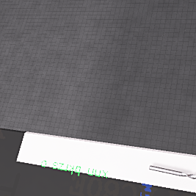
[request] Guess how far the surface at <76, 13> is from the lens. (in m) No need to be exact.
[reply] I'd estimate 1.45 m.
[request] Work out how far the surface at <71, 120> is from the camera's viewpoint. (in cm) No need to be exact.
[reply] The camera is 121 cm from the surface at <71, 120>.
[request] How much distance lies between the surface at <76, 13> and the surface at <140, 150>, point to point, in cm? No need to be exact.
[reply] That's roughly 133 cm.
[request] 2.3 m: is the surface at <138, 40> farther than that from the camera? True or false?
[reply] false
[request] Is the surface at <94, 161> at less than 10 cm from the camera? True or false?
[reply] false
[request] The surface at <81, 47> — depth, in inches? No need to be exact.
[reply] Maybe 54 in.
